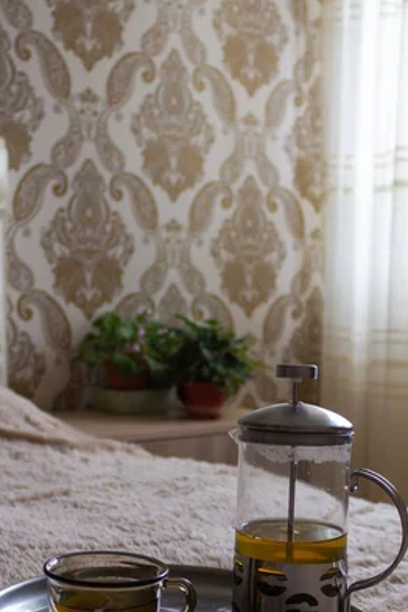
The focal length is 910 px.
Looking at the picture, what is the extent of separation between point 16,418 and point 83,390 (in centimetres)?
97

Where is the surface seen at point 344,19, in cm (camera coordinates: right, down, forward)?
(49, -100, 326)

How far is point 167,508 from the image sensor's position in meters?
1.37

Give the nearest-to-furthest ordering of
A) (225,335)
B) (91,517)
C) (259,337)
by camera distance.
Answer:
(91,517), (225,335), (259,337)

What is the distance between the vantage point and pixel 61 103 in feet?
9.46

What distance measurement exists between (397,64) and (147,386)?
1.32 m

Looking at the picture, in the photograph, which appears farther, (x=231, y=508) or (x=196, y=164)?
(x=196, y=164)

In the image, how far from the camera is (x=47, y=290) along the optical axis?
2.88 metres

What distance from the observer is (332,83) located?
10.9 ft

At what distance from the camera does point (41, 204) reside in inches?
112

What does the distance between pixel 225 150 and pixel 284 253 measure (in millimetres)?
437

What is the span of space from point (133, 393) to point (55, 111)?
91 cm

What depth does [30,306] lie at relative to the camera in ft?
9.36

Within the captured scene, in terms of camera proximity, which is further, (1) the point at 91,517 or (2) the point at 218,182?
(2) the point at 218,182

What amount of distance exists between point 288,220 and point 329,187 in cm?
19

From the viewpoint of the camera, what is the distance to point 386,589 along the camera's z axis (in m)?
0.98

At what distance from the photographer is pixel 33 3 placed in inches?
111

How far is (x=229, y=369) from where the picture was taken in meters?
2.75

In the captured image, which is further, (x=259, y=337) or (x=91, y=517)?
(x=259, y=337)

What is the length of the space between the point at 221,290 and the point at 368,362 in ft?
1.87

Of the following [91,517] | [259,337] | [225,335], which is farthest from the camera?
[259,337]

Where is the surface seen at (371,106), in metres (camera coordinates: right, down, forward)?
(0.57, -0.68, 3.17)

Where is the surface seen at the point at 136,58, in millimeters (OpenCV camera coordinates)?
(-223, -811, 3031)
